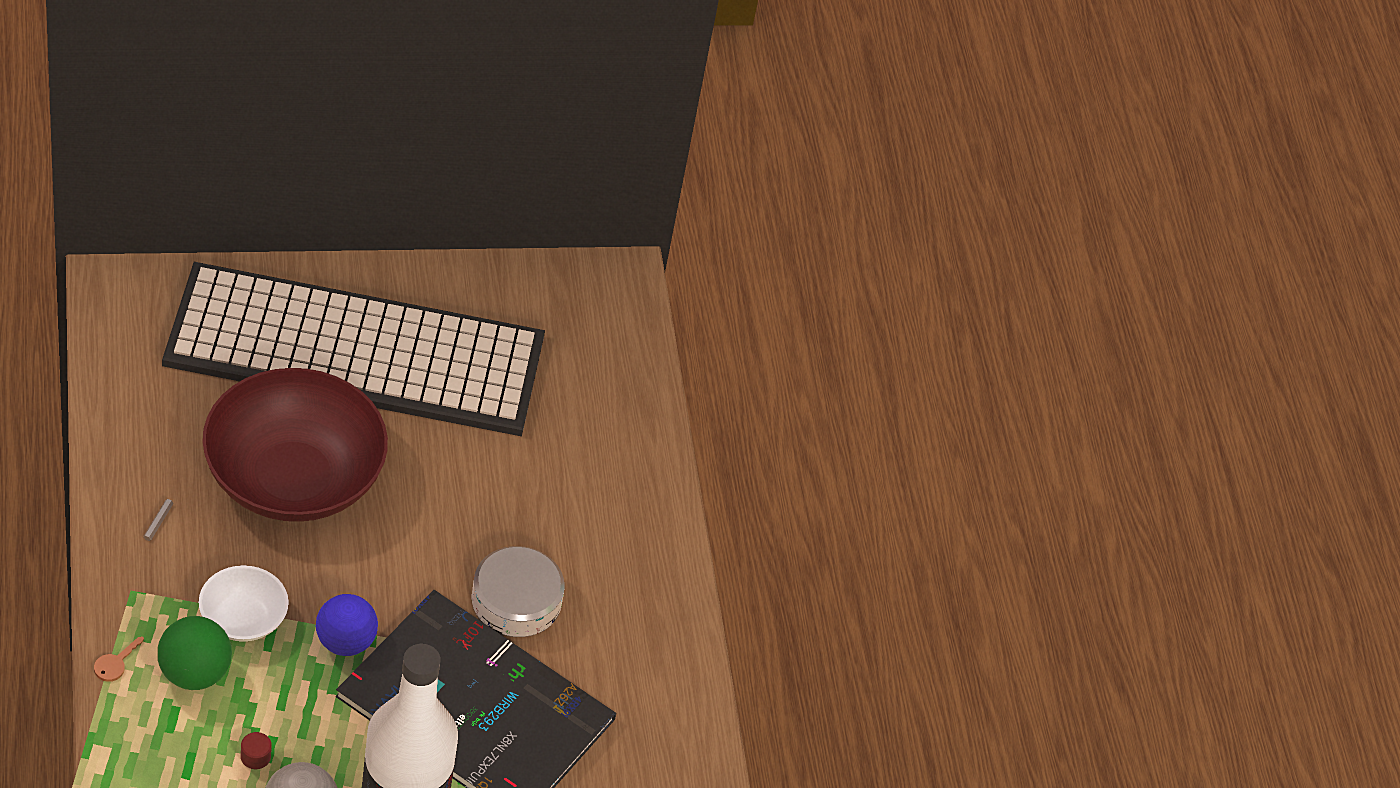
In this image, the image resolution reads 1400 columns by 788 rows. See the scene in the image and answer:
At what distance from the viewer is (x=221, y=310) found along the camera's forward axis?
10.144 ft

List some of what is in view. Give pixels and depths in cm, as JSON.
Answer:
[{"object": "bowl", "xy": [244, 602], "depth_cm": 289.9}, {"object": "key", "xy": [114, 663], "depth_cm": 284.0}]

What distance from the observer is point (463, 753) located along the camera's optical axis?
2.821 meters

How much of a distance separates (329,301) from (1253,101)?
1.864 m

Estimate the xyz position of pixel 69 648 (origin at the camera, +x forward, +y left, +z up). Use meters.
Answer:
(3.691, 0.743, -0.300)

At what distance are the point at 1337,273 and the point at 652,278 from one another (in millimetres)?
1466

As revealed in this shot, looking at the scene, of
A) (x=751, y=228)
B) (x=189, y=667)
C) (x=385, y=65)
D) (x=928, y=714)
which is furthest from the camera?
(x=751, y=228)

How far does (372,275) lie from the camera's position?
316.8 cm

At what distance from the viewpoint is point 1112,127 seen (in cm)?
446.2

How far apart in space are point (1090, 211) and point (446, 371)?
151.6cm

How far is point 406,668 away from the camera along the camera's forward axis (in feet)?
8.295

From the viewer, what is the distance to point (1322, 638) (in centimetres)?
395.1

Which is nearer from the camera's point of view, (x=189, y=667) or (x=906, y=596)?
(x=189, y=667)

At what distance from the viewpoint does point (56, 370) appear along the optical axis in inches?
155.12

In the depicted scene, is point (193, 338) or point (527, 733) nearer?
point (527, 733)

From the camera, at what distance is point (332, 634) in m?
2.844

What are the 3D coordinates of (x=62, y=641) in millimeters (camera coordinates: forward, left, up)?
(3695, 753, -292)

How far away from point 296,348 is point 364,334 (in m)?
0.070
